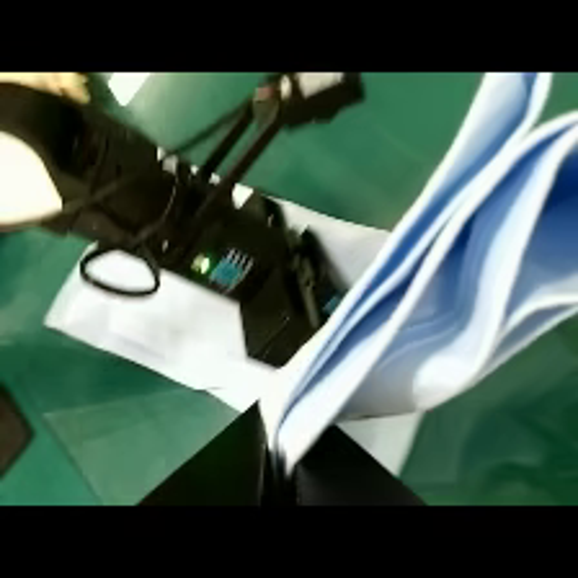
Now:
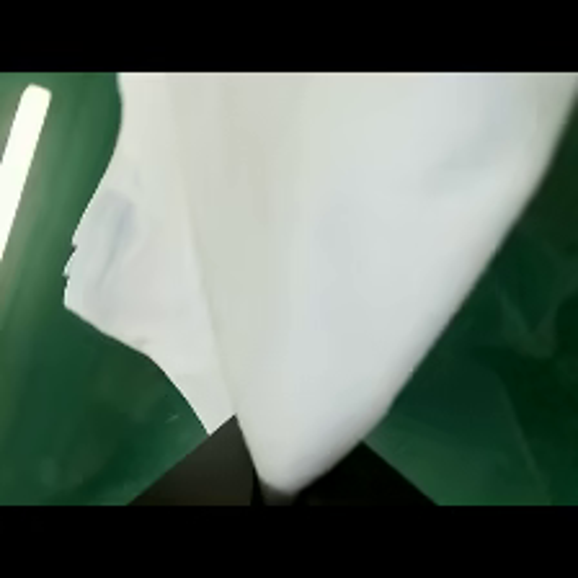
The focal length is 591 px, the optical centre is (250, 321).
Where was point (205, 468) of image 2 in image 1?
on the gripper
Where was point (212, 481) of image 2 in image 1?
on the gripper
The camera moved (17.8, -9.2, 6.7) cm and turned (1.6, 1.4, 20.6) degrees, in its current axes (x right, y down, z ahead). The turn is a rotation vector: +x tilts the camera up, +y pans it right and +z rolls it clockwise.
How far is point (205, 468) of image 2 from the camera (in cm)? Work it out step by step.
Match in image 1: it moves with the camera, so can't triangulate
Depth ≈ 11.6 cm
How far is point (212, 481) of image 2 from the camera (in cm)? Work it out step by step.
Match in image 1: it moves with the camera, so can't triangulate
Depth ≈ 11.2 cm
